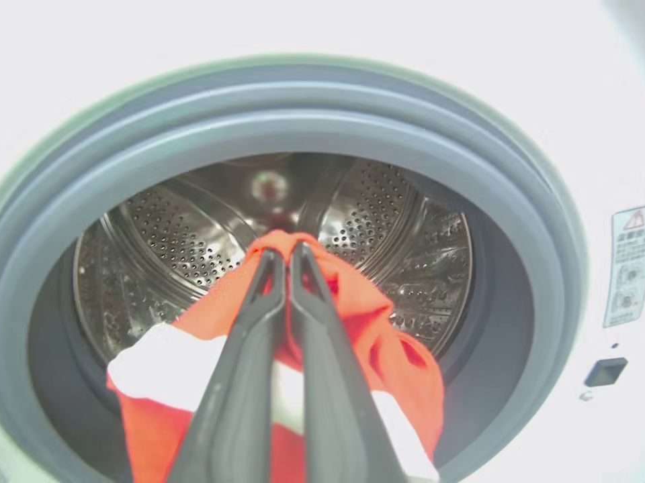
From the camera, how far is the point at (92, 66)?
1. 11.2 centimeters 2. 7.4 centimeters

1

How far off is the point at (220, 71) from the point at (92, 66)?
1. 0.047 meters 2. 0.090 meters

1

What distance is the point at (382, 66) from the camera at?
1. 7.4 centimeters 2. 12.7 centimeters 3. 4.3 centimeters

2

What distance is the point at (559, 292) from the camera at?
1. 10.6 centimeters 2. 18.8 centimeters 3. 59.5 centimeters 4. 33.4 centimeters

2

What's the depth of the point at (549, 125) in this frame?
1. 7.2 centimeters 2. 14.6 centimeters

2

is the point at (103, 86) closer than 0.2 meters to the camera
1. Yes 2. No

1

